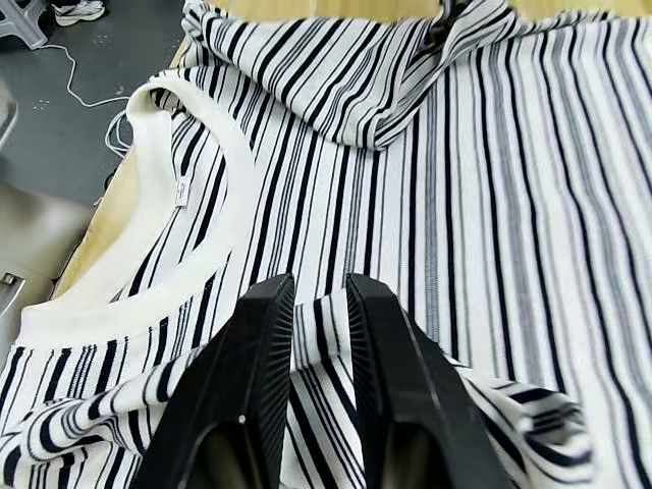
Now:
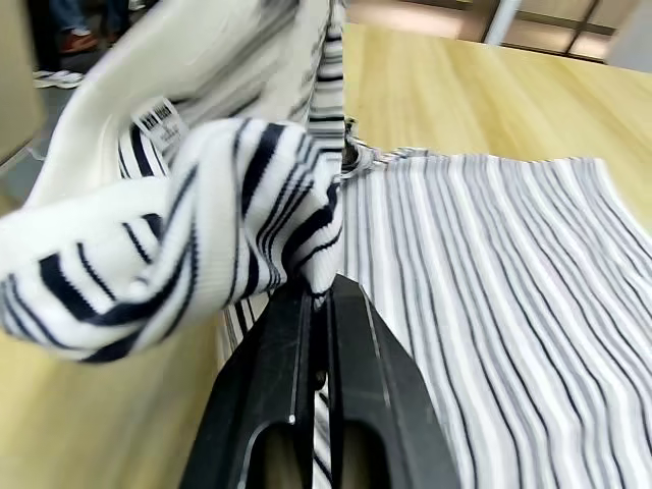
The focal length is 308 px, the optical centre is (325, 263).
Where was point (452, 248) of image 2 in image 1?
[591, 193]
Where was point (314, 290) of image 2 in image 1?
moved
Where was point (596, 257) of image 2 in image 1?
out of view
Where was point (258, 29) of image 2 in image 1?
out of view
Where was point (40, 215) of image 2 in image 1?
moved
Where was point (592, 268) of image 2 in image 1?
out of view
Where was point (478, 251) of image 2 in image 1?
[632, 194]
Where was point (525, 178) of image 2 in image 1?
out of view
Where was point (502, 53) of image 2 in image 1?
out of view
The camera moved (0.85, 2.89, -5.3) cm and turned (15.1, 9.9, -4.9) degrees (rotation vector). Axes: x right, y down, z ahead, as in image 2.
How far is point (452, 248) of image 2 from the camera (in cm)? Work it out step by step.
Same point in image 1: (591, 193)
Lens distortion: small
Corrected for the turn = (591, 193) rotated by (-15.1, -9.9, 4.9) degrees = (508, 297)
Parallax in x = 508 - 452 = 56 px
Pixels from centre = 508 - 325 = 183 px
Depth = (focal length * move right - pixels from centre * move ahead) / parallax = (308 * 0.85 - 183 * (-5.3)) / 56 = (261.8 - (-969.9)) / 56 = 1231.7 / 56 = 22.0 cm
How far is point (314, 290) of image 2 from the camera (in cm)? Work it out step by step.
Same point in image 1: it moved, so can't triangulate
Depth by eye: about 7.8 cm
